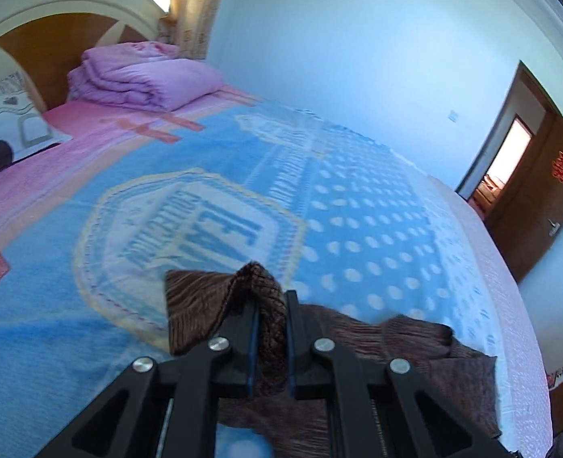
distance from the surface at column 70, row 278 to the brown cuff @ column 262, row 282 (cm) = 25.6
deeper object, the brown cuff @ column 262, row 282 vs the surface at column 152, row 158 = surface at column 152, row 158
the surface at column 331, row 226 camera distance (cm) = 46.0
